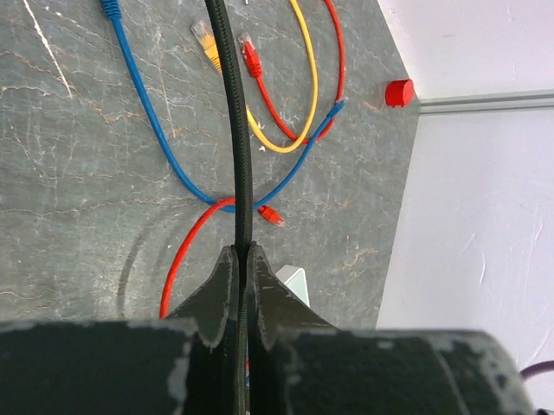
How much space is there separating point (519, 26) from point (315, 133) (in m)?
0.428

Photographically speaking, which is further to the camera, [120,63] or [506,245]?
[506,245]

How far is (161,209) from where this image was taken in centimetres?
30.5

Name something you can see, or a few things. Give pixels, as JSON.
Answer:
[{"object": "black braided cable", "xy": [235, 130]}]

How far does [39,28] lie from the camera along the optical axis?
216 mm

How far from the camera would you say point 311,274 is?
526 millimetres

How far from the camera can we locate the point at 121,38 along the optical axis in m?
0.252

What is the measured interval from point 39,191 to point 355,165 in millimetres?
477

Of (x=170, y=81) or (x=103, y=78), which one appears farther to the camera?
(x=170, y=81)

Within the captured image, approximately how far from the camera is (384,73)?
68.1 cm

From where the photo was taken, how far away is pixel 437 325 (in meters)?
0.756

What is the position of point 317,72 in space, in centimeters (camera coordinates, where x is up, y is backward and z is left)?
(17.4, -48.8, -5.1)

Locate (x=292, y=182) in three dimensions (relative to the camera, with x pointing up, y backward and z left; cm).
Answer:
(3.0, -46.4, -1.8)

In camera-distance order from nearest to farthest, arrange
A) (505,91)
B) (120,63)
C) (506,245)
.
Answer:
(120,63) → (506,245) → (505,91)

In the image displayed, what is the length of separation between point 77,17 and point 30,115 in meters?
0.073

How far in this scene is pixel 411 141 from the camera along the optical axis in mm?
849

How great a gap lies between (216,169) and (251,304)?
10.89 inches

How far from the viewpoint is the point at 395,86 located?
2.259 feet
